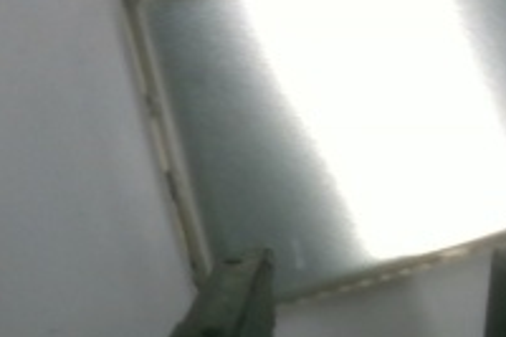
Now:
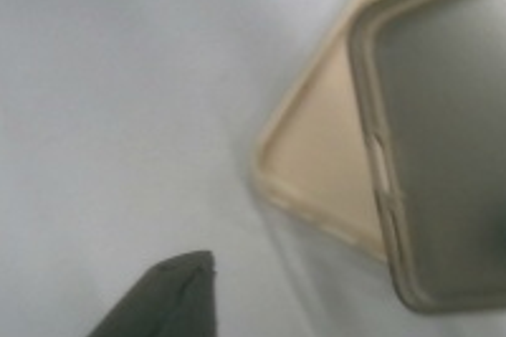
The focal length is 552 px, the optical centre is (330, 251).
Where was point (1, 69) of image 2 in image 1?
out of view
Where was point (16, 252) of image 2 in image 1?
out of view
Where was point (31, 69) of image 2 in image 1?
out of view
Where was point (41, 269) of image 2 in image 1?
out of view
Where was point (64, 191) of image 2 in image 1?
out of view
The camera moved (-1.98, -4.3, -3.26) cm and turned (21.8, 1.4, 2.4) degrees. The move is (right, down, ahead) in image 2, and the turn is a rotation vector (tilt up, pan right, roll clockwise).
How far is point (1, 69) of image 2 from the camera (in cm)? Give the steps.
Same point in image 1: out of view, so can't triangulate
Depth by eye ≈ 19.5 cm
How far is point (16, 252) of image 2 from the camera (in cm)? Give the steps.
Same point in image 1: out of view, so can't triangulate
Depth by eye ≈ 17.3 cm
